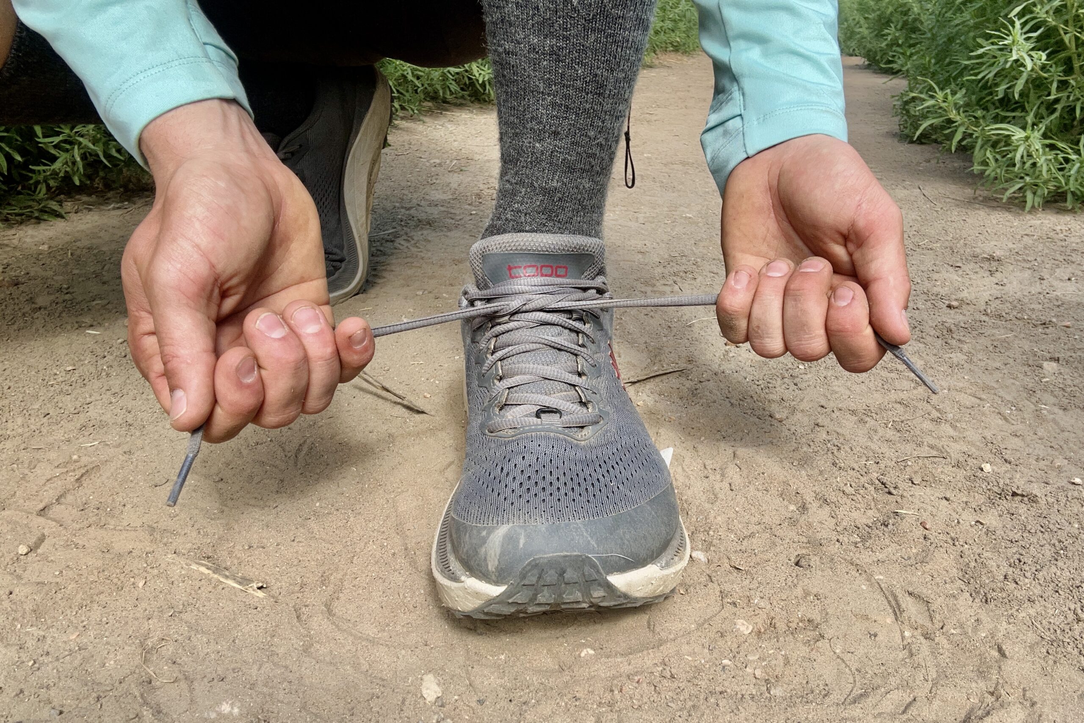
The distance of the rubber outsole at [555, 582] from the gray running shoe at [553, 451] is about 7 centimeters.
The gray running shoe at [553, 451] is approximately 9 centimeters in width.
